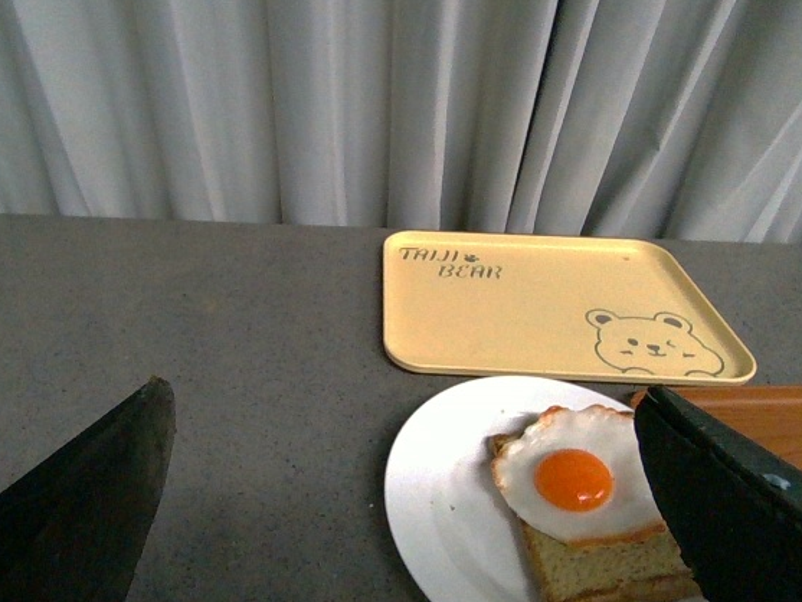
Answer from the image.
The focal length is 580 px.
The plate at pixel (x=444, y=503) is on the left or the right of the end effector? right
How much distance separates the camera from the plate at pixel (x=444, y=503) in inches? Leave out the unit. 14.1
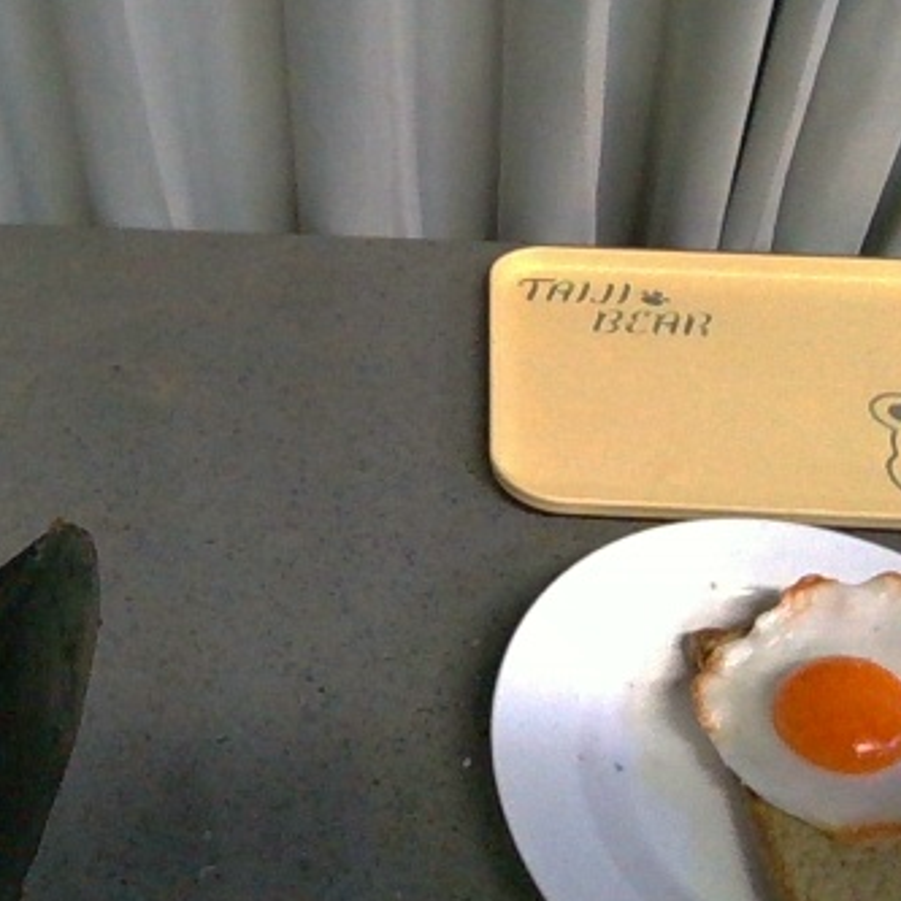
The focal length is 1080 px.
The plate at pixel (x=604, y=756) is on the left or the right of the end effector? right
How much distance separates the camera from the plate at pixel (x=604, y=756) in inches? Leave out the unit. 14.2
